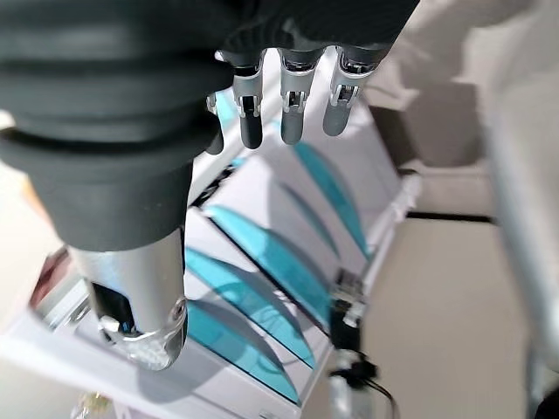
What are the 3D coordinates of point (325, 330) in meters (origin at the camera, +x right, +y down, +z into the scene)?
(0.116, 0.283, 0.643)

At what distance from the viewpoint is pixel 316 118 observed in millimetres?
587

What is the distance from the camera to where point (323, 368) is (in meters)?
0.66

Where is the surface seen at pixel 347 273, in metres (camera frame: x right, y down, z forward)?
(0.177, 0.157, 0.678)

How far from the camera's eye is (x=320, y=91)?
0.59 meters

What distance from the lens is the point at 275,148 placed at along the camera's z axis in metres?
0.53

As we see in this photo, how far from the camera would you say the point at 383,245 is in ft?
2.52

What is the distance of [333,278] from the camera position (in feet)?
2.12

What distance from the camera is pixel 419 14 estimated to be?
64.6 cm

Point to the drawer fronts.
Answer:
(262, 253)

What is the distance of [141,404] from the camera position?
1.386 ft
